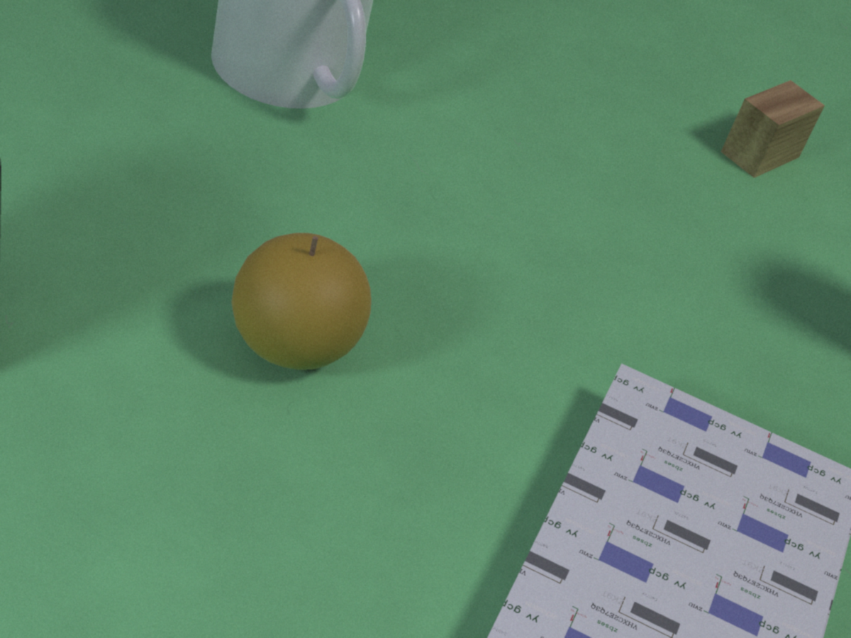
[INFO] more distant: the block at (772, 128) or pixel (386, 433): The block at (772, 128)
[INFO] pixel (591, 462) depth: 66.4 cm
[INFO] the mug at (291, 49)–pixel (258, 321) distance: 21.7 cm
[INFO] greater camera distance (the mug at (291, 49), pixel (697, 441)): The mug at (291, 49)
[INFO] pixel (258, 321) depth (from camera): 66.4 cm
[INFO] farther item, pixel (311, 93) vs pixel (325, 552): Pixel (311, 93)
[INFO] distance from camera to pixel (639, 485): 66.0 cm
